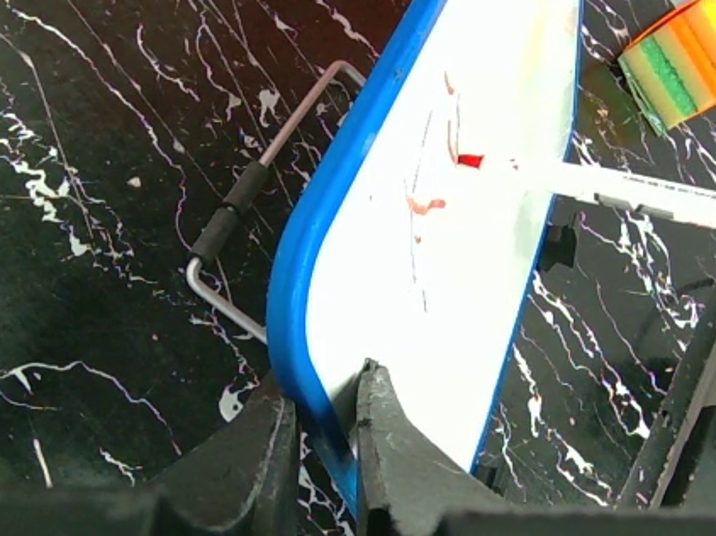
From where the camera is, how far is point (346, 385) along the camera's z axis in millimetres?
131

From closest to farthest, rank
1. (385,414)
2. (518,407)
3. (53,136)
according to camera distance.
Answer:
(385,414) → (53,136) → (518,407)

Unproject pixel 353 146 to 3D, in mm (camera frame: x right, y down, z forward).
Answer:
(-1, -22, 120)

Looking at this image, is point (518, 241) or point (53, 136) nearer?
point (53, 136)

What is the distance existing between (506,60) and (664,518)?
204mm

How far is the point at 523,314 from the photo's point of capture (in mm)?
370

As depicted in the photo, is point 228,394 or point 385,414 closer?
point 385,414

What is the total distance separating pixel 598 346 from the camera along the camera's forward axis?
403mm

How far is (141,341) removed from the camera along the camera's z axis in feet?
0.80

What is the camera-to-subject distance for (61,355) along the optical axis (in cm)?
22.6

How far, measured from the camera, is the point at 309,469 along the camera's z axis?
10.41 inches

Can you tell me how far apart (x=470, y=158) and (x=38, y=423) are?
164 mm

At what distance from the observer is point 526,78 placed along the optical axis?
0.835ft

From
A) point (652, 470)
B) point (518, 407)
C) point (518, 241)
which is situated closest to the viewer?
point (518, 241)

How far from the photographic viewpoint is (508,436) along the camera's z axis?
0.34 m

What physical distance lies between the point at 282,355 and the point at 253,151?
206mm

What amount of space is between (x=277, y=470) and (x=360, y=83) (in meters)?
0.29

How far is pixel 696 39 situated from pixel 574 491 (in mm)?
356

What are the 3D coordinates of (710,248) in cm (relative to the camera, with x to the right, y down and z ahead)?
(27.3, -1.5, 52.2)

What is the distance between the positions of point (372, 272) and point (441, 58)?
55mm

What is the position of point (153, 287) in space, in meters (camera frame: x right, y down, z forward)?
(-0.079, 0.008, 0.253)

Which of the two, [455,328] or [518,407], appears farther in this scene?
[518,407]

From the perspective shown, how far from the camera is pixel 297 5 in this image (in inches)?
13.54
